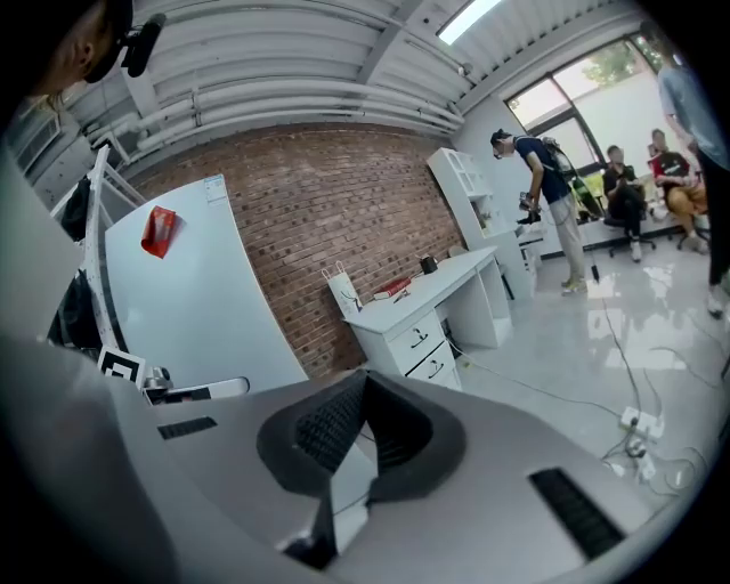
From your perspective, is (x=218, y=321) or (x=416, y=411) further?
(x=218, y=321)

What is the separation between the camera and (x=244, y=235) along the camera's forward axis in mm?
968

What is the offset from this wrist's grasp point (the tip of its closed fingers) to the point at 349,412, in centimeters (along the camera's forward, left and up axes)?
(-2.4, 0.2, -1.4)

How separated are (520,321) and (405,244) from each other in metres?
1.281

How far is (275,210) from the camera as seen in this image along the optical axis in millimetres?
1062

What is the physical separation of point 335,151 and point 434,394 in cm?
182.2

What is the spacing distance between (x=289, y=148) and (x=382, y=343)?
1626 millimetres

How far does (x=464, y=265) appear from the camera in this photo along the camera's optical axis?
1.040 metres

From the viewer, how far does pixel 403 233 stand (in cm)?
151.1

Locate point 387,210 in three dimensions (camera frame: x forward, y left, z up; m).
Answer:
(1.462, -0.191, 0.718)

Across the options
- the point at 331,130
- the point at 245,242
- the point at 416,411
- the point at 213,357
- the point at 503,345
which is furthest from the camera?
the point at 331,130

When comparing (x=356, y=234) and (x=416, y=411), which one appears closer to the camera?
(x=416, y=411)

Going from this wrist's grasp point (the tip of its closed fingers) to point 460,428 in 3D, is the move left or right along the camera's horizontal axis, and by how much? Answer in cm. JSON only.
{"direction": "right", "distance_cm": 4.0}

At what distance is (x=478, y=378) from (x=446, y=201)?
192.5cm

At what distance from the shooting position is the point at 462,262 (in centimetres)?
112.7

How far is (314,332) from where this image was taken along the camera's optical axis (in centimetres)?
111.0

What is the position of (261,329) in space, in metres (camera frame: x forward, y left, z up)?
(0.467, 0.313, -0.117)

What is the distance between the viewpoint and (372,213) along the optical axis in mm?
1392

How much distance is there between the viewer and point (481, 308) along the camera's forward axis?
114.1cm

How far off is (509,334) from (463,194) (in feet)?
4.859

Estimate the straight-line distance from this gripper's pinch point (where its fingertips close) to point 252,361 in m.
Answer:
0.499

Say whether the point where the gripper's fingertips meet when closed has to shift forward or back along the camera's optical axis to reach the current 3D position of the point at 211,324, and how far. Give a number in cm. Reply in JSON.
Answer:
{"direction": "forward", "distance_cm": 29.5}

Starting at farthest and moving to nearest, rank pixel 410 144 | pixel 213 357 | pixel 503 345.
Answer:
pixel 410 144, pixel 503 345, pixel 213 357

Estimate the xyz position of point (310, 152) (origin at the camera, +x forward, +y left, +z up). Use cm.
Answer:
(120.0, 46.8, 117.5)

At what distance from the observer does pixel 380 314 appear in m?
0.873

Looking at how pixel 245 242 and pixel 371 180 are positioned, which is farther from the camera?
pixel 371 180

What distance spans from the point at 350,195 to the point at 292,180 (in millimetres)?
476
